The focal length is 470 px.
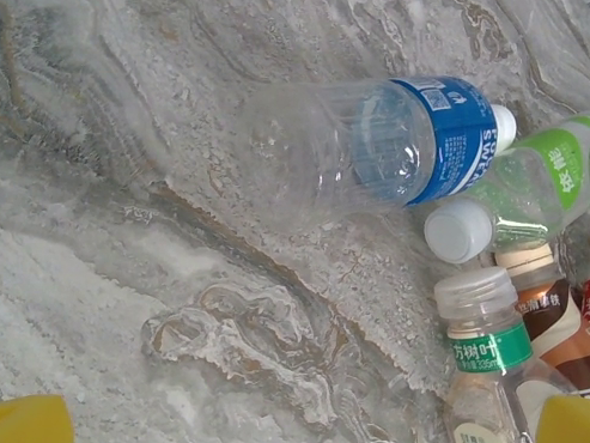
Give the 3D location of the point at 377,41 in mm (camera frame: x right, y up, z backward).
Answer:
(51, 112, -298)

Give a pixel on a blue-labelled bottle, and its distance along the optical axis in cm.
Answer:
(409, 137), 20.5 cm

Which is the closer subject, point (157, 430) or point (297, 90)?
point (157, 430)

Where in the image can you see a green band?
(490, 343)

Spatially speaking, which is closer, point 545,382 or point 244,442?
point 244,442

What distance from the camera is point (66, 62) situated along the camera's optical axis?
8.01 inches

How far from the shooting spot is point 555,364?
0.869 ft

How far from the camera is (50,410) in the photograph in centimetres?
8.6

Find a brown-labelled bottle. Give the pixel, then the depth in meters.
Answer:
[565, 335], 0.268 meters

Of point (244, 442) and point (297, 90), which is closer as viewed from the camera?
point (244, 442)

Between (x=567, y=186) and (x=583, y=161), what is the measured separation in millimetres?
27

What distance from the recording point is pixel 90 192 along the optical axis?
197 mm

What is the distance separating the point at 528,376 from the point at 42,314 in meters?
0.242

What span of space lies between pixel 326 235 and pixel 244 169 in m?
0.055

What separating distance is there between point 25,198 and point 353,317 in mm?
162

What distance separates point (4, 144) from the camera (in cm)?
18.5

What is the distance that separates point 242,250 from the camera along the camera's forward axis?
224 millimetres

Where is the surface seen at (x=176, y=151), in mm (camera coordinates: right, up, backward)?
(-55, 32, -219)

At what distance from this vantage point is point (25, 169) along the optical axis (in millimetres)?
187

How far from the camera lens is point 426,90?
0.220m
